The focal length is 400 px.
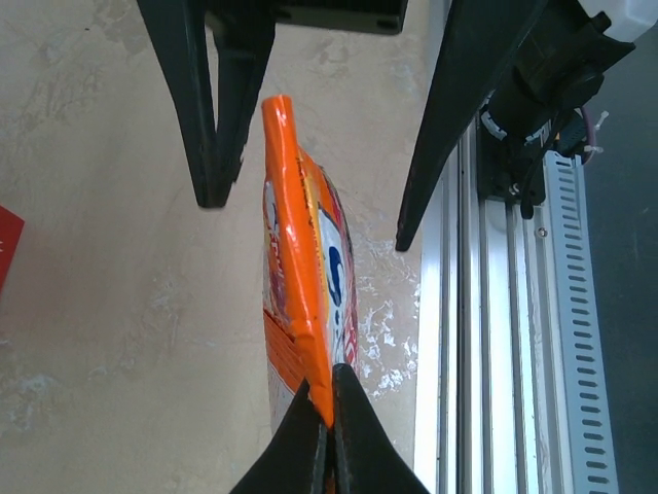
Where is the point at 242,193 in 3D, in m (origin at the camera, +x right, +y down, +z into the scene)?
(-0.078, -0.048, 0.379)

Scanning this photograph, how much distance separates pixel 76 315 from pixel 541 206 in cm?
44.8

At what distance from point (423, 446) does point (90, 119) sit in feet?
1.394

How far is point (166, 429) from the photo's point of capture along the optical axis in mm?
306

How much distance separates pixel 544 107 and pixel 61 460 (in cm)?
50.2

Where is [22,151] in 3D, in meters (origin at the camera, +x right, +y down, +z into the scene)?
(-0.280, -0.086, 0.367)

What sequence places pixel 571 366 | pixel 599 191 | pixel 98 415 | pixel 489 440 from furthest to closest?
pixel 599 191 > pixel 571 366 > pixel 489 440 > pixel 98 415

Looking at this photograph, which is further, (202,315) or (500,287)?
(500,287)

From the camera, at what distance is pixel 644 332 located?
1.270 feet

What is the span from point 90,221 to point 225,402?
19.8 centimetres

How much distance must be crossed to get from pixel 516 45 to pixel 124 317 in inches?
13.19

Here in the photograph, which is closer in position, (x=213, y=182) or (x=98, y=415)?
(x=213, y=182)

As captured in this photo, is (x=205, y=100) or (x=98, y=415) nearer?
(x=205, y=100)

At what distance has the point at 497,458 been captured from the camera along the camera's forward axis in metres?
0.329

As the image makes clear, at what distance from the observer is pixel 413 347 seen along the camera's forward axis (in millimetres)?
351

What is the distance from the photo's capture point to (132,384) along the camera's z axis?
1.030 ft

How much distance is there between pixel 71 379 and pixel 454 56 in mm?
349

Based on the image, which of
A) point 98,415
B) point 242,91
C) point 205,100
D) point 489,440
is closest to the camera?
point 205,100

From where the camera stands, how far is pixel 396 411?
33.1 centimetres

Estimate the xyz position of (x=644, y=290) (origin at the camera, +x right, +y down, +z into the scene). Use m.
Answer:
(0.324, 0.047, 0.402)

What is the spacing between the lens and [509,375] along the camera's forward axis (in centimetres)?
35.4

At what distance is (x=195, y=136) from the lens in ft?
0.402

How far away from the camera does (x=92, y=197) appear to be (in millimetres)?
361
